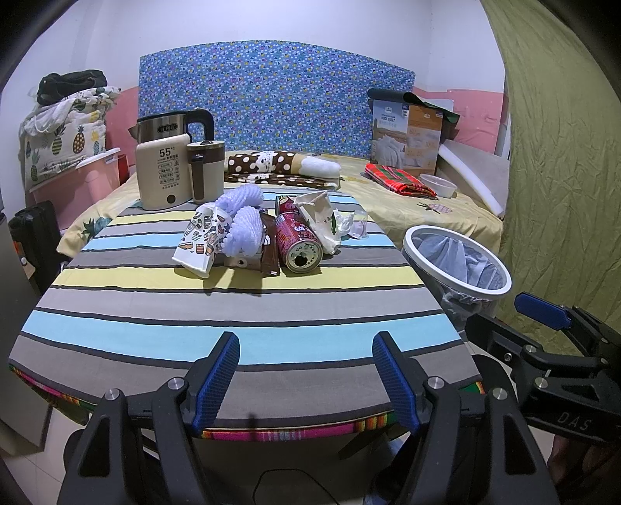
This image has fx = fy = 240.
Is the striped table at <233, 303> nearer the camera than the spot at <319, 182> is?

yes

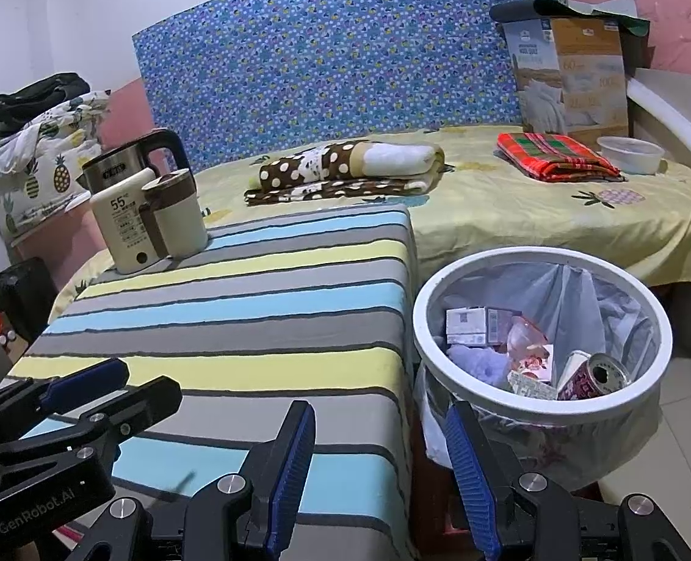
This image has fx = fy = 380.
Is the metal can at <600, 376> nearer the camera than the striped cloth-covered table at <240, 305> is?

yes

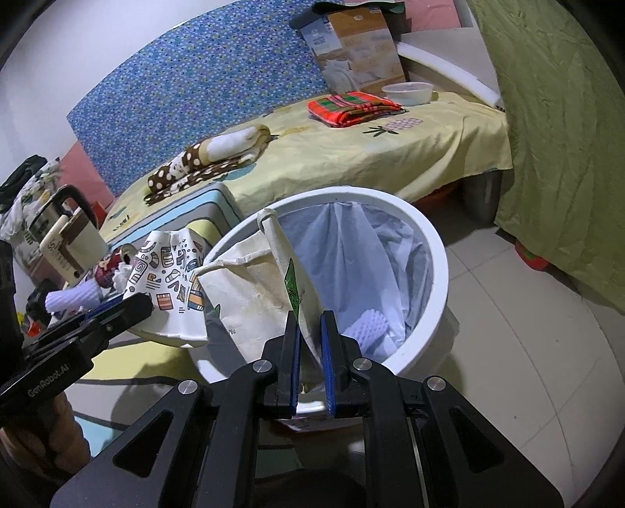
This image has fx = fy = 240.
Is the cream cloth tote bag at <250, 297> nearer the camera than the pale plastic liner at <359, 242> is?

yes

